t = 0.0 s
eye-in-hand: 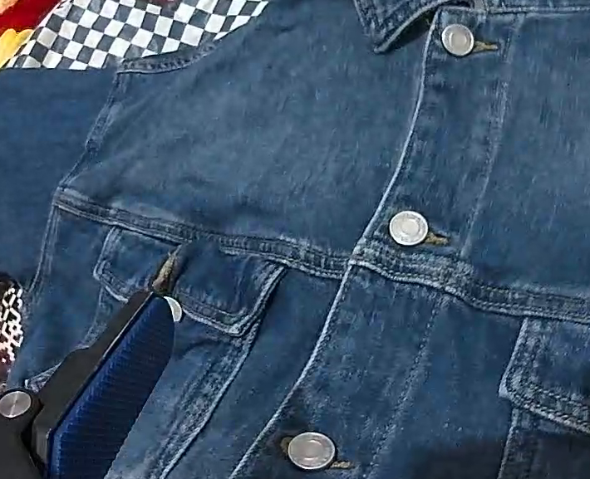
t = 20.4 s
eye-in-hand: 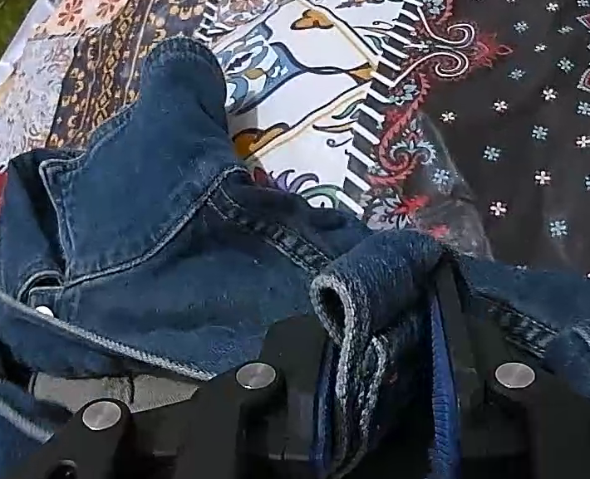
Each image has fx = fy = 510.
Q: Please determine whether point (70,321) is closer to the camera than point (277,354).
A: Nope
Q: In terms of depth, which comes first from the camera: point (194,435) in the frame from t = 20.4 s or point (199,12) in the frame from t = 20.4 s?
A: point (194,435) in the frame from t = 20.4 s
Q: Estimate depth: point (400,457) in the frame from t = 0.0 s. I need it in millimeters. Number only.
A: 167
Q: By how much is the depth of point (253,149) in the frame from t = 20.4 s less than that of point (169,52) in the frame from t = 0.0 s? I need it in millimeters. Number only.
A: 118
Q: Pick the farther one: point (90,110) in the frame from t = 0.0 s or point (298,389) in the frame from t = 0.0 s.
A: point (90,110) in the frame from t = 0.0 s
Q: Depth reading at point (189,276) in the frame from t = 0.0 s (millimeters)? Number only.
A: 246
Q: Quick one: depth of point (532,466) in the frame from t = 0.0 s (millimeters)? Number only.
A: 150
